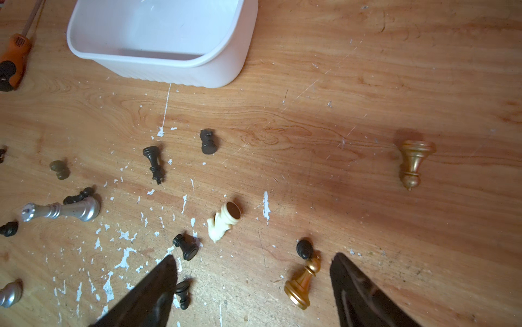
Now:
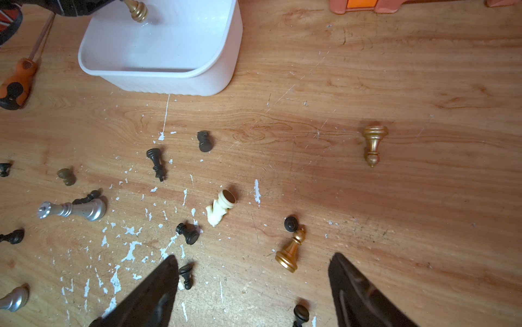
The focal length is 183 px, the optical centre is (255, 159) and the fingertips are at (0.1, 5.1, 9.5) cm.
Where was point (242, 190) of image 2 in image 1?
[249, 202]
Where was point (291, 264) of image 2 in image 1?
[302, 300]
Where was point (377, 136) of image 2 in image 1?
[420, 153]
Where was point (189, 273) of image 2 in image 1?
[185, 291]
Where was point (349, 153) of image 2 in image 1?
[380, 169]
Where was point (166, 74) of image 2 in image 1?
[166, 62]
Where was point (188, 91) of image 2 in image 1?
[191, 82]
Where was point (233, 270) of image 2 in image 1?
[235, 293]
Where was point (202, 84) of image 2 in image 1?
[207, 75]
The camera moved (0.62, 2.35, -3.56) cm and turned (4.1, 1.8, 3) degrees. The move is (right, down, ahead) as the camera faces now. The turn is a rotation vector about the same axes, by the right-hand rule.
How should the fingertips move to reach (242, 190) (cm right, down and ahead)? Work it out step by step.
Same point in image 1: (249, 202)
Lens distortion: small
Corrected for the turn = (249, 202) rotated by (-4.1, -1.8, -3) degrees = (246, 217)
Disparity in y = 217 − 190 = 27 px
Pixels from centre = 217 − 159 = 58 px
Depth = (focal length × move down − pixels from centre × move ahead) / disparity = (183 × 2.35 − 58 × (-3.56)) / 27 = (430.05 − (-206.48)) / 27 = 636.53 / 27 = 23.6 cm
Right of the camera ≈ -1.6 cm
Down from the camera ≈ 3.7 cm
Offset = (right, down, depth) − fingertips = (-1.6, 3.7, 23.6) − (0.1, 5.1, 9.5) = (-1.7, -1.4, 14.1) cm
If I closed now, would that point be between the fingertips? no
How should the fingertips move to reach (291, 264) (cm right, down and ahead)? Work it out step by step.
Same point in image 1: (302, 300)
Lens distortion: small
Corrected for the turn = (302, 300) rotated by (-4.1, -1.8, -3) degrees = (307, 318)
Disparity in y = 318 − 264 = 54 px
Pixels from centre = 318 − 159 = 159 px
Depth = (focal length × move down − pixels from centre × move ahead) / disparity = (183 × 2.35 − 159 × (-3.56)) / 54 = (430.05 − (-566.04)) / 54 = 996.09 / 54 = 18.4 cm
Right of the camera ≈ 3.6 cm
Down from the camera ≈ 9.8 cm
Offset = (right, down, depth) − fingertips = (3.6, 9.8, 18.4) − (0.1, 5.1, 9.5) = (3.5, 4.7, 8.9) cm
If I closed now, would that point be between the fingertips? no
